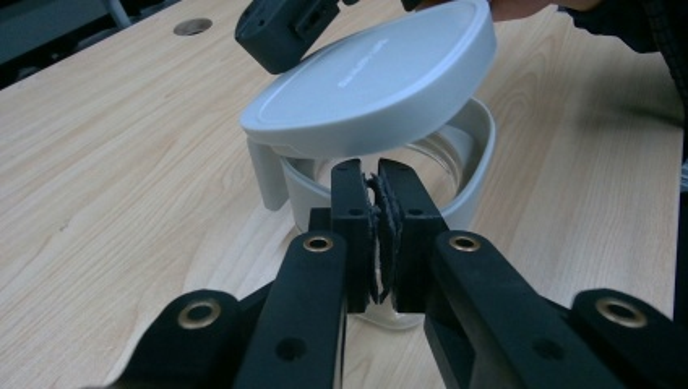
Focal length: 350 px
[request] How much farther off is the spot at pixel (x=189, y=102) than the spot at pixel (x=75, y=175), in millimeters? Digits only.
[reply] 55
[request] So is the spot at pixel (x=161, y=140) further from the camera than 200mm, would you say? Reply YES or NO.
[reply] YES.
[request] Camera distance of the spot at pixel (x=403, y=279), in millimeters? Digits only.
[reply] 84
[request] The spot at pixel (x=21, y=38) and the spot at pixel (x=640, y=70): which of them is farther from the lens?
[reply] spot at pixel (x=21, y=38)
[request] Along the viewing direction, how far away is the spot at pixel (x=258, y=302), in millimeters? Digits only.
[reply] 66
